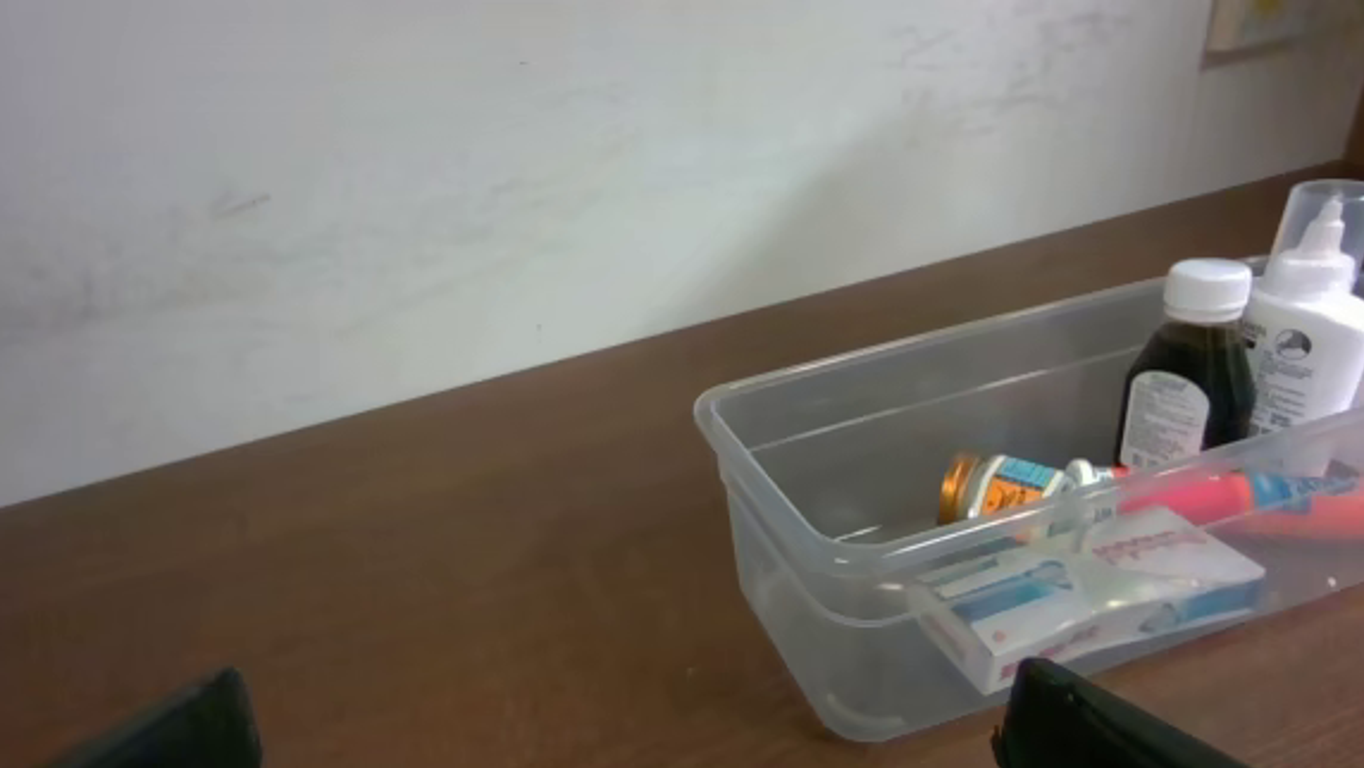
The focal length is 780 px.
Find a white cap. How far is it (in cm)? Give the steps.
Pixel: (1210, 285)
Opposite edges: (1207, 258), (1207, 323)
Apparent span = 323 - 258 = 65 px
Real span ~ 2.8 cm
Distance from the camera = focal length * real span / apparent span = 780 * 2.8 / 65 = 33.6 cm
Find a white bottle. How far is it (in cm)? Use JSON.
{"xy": [1310, 325], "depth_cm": 33.0}
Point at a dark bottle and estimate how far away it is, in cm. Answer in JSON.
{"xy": [1188, 392], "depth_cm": 35.3}
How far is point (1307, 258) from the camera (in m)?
0.330
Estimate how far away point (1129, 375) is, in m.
0.375
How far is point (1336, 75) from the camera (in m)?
0.815
